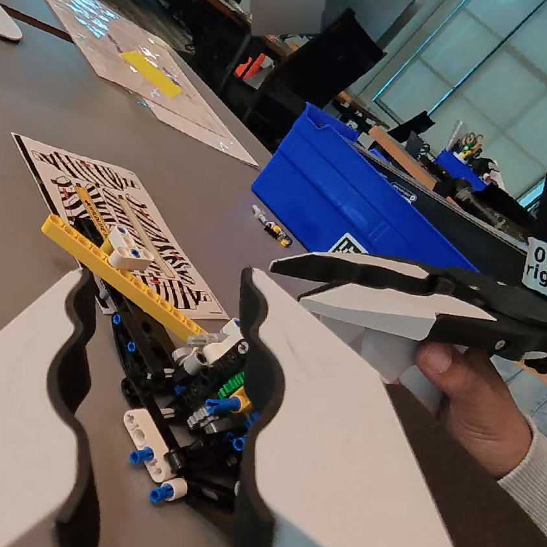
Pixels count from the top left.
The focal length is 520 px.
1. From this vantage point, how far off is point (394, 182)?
Somewhere near 58.0 centimetres.
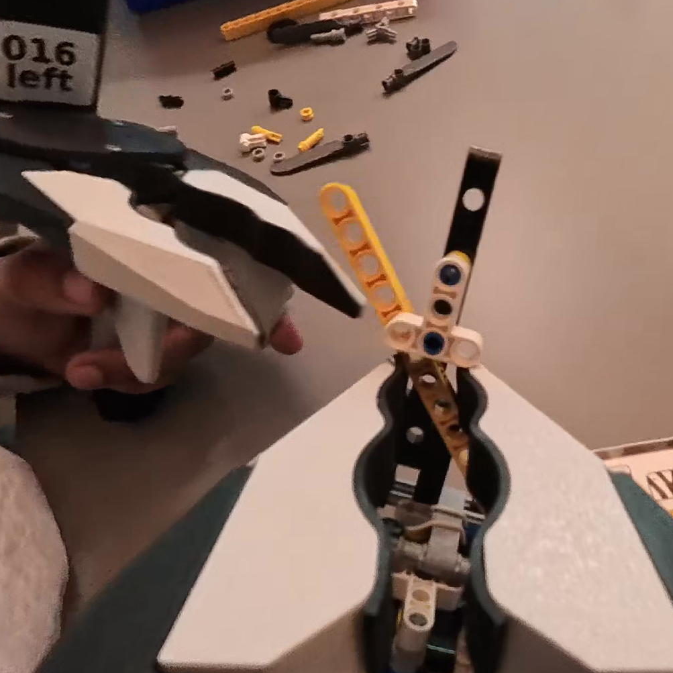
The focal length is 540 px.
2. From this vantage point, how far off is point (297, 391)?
Somewhere near 27.5 centimetres.
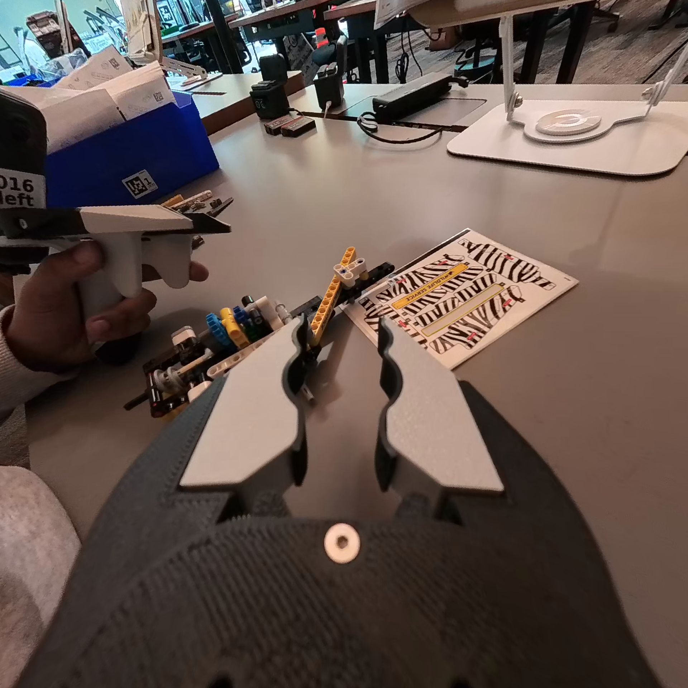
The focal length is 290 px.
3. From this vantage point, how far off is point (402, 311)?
Somewhere near 22.8 centimetres.
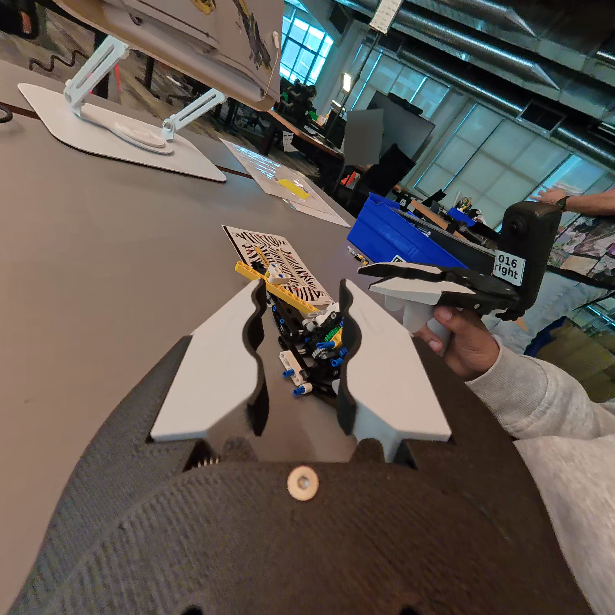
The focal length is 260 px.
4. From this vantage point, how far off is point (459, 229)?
Somewhere near 154.9 centimetres.
